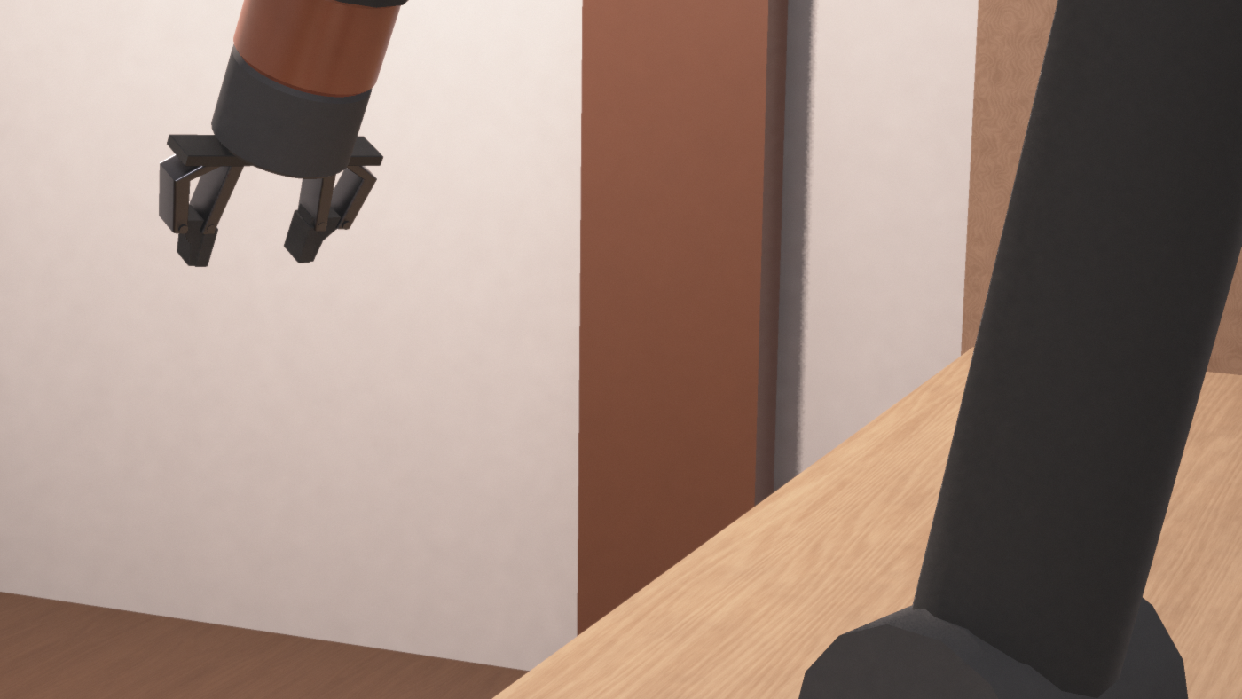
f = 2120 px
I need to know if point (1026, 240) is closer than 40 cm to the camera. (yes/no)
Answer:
No
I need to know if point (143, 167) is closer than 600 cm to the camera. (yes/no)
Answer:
Yes
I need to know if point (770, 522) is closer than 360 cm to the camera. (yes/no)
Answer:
Yes
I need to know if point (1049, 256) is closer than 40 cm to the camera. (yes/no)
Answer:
No
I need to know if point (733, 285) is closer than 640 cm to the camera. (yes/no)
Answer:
Yes
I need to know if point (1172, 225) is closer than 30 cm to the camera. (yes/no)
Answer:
No
